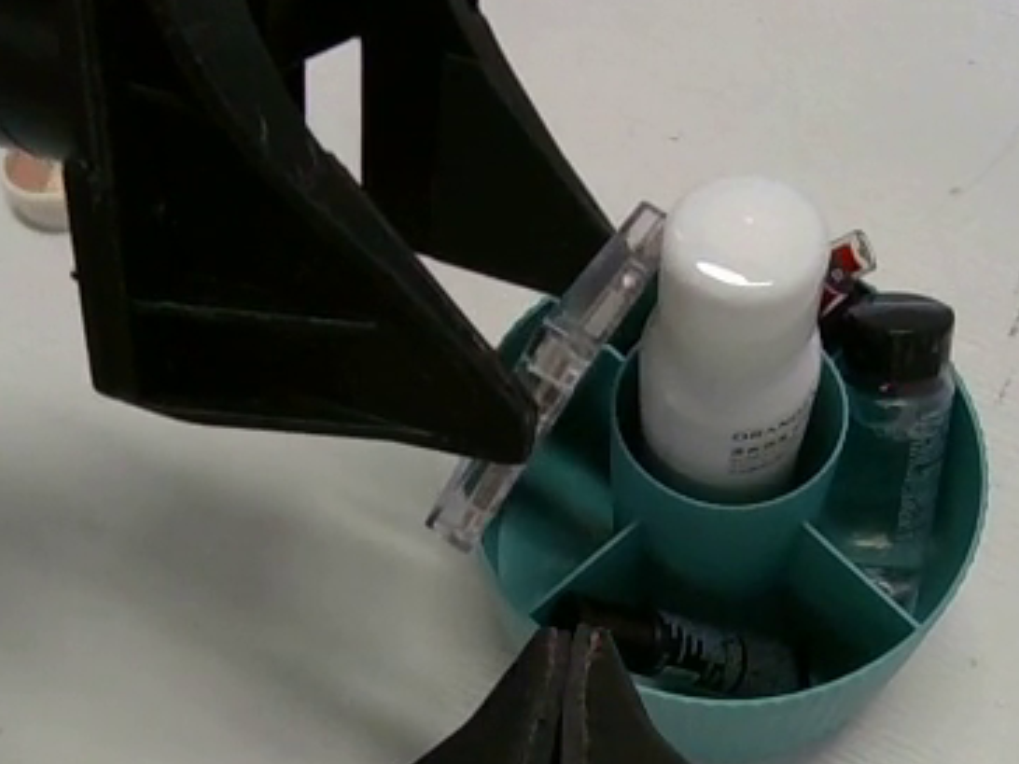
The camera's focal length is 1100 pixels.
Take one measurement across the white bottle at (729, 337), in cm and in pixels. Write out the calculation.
Real size: about 4.2 cm
Edges: (651, 320), (821, 357)
Apparent size = sqrt((821 - 651)^2 + (357 - 320)^2) = 174 px
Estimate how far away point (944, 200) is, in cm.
46.7
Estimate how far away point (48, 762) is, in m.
0.369
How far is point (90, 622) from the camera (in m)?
0.389
